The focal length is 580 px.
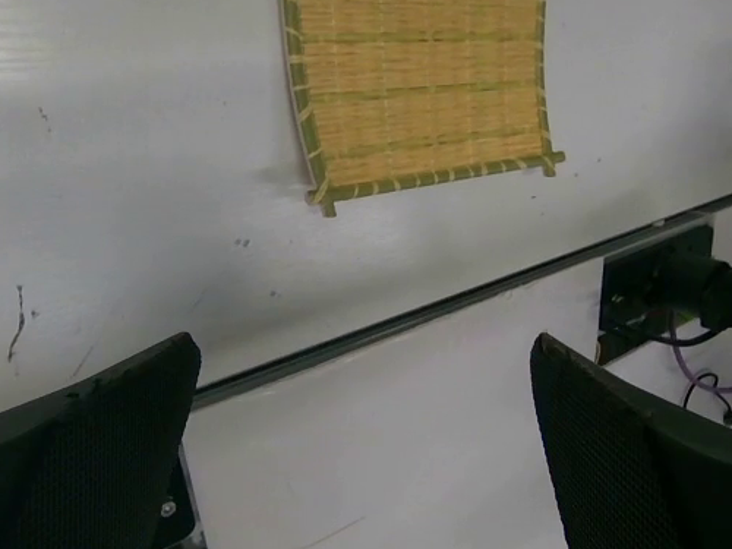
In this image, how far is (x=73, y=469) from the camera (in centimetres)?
9.0

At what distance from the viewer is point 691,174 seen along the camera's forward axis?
60.4cm

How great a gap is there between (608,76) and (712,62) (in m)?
0.170

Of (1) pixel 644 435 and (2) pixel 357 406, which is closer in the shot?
(1) pixel 644 435

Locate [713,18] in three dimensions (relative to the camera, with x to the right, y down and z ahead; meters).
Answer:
(0.343, -0.253, 0.552)

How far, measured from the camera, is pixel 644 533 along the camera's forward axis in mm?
80

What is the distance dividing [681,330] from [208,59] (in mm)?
598

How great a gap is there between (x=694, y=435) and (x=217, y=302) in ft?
0.990

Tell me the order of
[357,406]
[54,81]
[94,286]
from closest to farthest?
[54,81], [94,286], [357,406]

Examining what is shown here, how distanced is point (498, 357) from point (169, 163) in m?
0.316

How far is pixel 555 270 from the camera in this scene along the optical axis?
0.511m

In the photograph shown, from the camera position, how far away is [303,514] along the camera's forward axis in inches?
16.69

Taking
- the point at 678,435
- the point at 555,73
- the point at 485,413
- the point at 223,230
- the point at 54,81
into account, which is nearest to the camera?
the point at 678,435

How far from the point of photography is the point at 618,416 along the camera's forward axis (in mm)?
90

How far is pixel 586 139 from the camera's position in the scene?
495mm

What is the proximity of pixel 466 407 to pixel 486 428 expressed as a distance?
4.1 cm

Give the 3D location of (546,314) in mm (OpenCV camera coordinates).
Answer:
(164, 36, 517)

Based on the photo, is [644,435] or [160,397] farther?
[160,397]

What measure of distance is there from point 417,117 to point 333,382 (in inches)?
7.56

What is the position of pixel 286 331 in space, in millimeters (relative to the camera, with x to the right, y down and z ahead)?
(-52, 38, 380)

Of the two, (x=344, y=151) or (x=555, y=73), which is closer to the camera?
(x=344, y=151)

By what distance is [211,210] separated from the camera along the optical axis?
1.091 ft

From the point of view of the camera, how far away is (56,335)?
304mm
